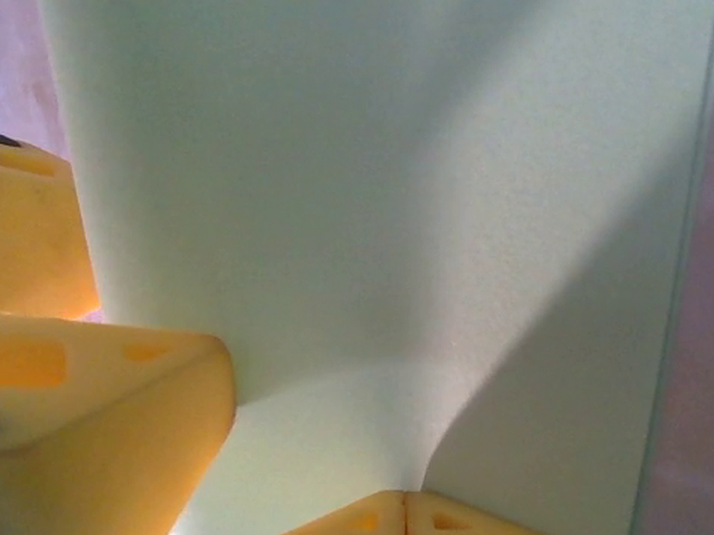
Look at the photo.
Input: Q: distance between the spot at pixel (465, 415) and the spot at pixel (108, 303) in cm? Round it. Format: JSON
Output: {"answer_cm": 8}
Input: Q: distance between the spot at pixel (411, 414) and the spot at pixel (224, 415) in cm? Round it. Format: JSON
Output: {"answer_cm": 3}
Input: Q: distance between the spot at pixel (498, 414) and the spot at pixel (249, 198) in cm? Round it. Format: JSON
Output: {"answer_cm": 5}
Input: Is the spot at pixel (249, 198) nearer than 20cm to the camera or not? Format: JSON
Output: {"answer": true}
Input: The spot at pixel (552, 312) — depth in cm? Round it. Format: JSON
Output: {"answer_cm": 6}
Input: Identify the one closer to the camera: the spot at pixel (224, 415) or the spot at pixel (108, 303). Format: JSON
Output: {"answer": "spot at pixel (224, 415)"}
